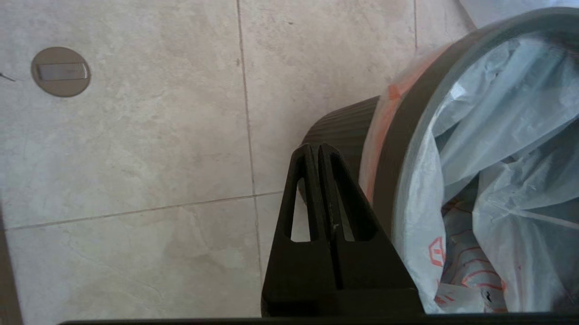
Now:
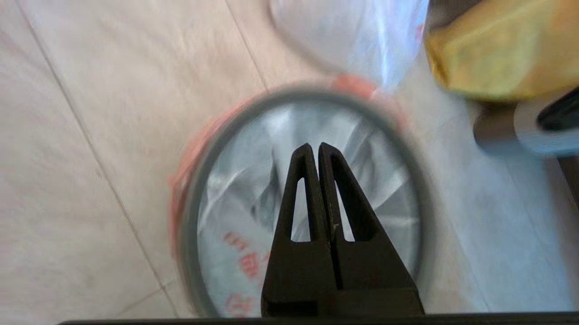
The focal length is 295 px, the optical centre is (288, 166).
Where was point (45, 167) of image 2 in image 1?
[194, 35]
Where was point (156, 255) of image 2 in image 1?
[259, 163]
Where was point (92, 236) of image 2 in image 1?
[212, 120]
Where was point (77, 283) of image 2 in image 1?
[185, 158]
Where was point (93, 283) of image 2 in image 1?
[198, 165]
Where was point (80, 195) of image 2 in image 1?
[214, 75]
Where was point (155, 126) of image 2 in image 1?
[301, 36]
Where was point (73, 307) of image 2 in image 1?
[176, 179]
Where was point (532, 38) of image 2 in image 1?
out of view
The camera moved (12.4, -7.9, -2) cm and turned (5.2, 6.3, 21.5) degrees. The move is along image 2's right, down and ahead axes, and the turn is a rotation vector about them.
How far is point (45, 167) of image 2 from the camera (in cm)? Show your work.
In image 1: (194, 35)
Lens distortion: small
Without the rotation = (194, 35) rotated by (-5.2, -6.3, -21.5) degrees = (123, 109)
Parallax in x = 123 - 45 = 78 px
Pixels from centre = 123 - 288 = -165 px
Depth = (focal length × move right - pixels from centre × move ahead) / parallax = (295 × 12.4 - (-165) × (-2)) / 78 = (3658 - 330) / 78 = 3328 / 78 = 42.7 cm
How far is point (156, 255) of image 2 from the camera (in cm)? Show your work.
In image 1: (259, 163)
Lens distortion: small
Without the rotation = (259, 163) rotated by (-5.2, -6.3, -21.5) degrees = (232, 207)
Parallax in x = 232 - 156 = 76 px
Pixels from centre = 232 - 288 = -56 px
Depth = (focal length × move right - pixels from centre × move ahead) / parallax = (295 × 12.4 - (-56) × (-2)) / 76 = (3658 - 112) / 76 = 3546 / 76 = 46.7 cm
